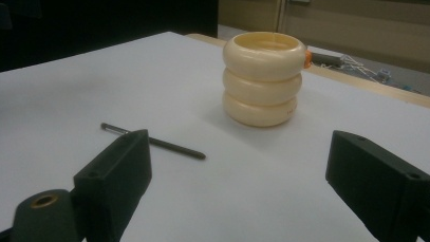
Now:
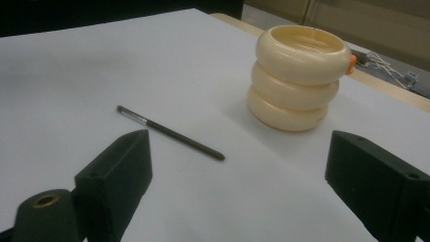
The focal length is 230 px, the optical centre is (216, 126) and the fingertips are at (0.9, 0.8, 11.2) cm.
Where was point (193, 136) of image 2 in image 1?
[175, 141]
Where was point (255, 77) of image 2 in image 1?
[226, 83]
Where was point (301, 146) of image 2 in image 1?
[276, 139]
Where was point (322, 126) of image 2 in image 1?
[294, 118]
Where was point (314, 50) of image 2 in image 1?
[275, 51]
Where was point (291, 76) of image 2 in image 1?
[256, 75]
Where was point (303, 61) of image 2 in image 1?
[264, 60]
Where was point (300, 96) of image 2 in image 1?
[268, 92]
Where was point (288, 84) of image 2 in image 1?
[255, 82]
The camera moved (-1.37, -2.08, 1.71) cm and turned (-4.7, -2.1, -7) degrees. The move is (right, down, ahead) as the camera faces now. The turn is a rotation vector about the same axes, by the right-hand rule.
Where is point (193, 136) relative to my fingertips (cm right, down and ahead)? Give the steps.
Match in image 1: (175, 141)
Lens distortion: small
With the camera's turn undone = (175, 141) rotated by (4.7, 2.1, 7) degrees = (183, 118)
Parallax in y = 118 - 136 = -18 px
Pixels from centre = 118 - 126 = -8 px
Depth = (focal length * move down - pixels from centre * move ahead) / parallax = (230 * (-2.08) - (-8) * 1.71) / (-18) = (-478.4 - (-13.68)) / (-18) = -464.72 / (-18) = 25.8 cm
Right of the camera = (x - centre x) * depth / focal length = (193 - 216) * 25.8 / 230 = -2.6 cm
Down from the camera = (y - centre y) * depth / focal length = (136 - 126) * 25.8 / 230 = 1.1 cm
Offset = (right, down, depth) - fingertips = (-2.6, 1.1, 25.8) - (0.9, 0.8, 11.2) = (-3.5, 0.3, 14.6) cm
Would closing now pinch that exact spot? no
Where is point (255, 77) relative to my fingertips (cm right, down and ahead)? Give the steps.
Match in image 1: (226, 83)
Lens distortion: small
With the camera's turn undone = (226, 83) rotated by (4.7, 2.1, 7) degrees = (241, 65)
Parallax in x = 241 - 255 = -14 px
Pixels from centre = 241 - 216 = 25 px
Depth = (focal length * move right - pixels from centre * move ahead) / parallax = (230 * (-1.37) - 25 * 1.71) / (-14) = (-315.1 - 42.75) / (-14) = -357.85 / (-14) = 25.6 cm
Right of the camera = (x - centre x) * depth / focal length = (255 - 216) * 25.6 / 230 = 4.3 cm
Down from the camera = (y - centre y) * depth / focal length = (77 - 126) * 25.6 / 230 = -5.5 cm
Offset = (right, down, depth) - fingertips = (4.3, -5.5, 25.6) - (0.9, 0.8, 11.2) = (3.4, -6.3, 14.4) cm
Would closing now pinch that exact spot? no
